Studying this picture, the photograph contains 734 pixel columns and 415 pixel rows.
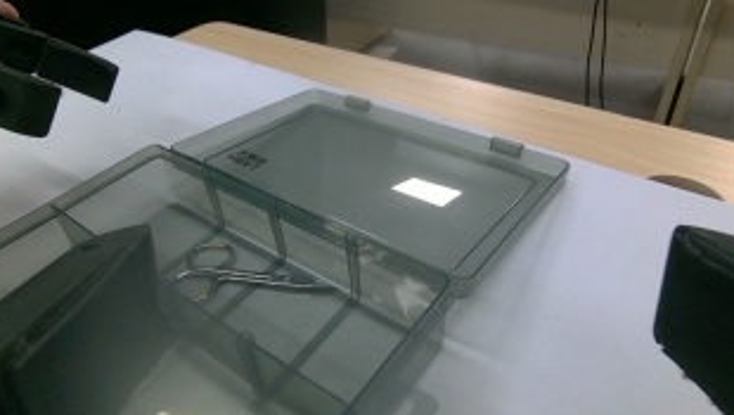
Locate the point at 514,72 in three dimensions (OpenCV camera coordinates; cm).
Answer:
(46.7, -42.8, 163.3)

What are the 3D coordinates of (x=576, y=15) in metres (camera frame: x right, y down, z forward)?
(0.545, -0.499, 1.341)

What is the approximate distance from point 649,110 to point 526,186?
4.539ft

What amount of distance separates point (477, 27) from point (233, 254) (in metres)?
1.405

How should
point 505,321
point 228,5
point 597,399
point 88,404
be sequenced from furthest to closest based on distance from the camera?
point 228,5, point 505,321, point 597,399, point 88,404

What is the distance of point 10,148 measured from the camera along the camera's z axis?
389 millimetres

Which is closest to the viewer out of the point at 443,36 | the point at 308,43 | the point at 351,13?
the point at 308,43

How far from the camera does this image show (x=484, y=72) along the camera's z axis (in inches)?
67.13

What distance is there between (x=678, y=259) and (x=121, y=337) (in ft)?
0.286

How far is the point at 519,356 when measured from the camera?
0.217m

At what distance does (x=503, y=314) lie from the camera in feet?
0.767

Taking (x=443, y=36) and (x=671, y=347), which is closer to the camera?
(x=671, y=347)

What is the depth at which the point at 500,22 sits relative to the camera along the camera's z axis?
1.460 m

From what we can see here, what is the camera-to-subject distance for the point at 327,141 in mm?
351

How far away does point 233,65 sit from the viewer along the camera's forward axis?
470 millimetres

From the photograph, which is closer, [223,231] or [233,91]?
[223,231]

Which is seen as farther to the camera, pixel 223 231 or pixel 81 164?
pixel 81 164

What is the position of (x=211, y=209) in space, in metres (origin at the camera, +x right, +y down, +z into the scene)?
(-0.089, 0.001, 0.293)

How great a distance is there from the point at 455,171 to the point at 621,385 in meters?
0.150

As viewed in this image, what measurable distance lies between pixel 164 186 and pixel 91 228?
4.8 centimetres

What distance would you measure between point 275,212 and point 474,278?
0.334 feet

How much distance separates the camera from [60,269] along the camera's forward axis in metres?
0.072

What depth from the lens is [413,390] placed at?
208mm
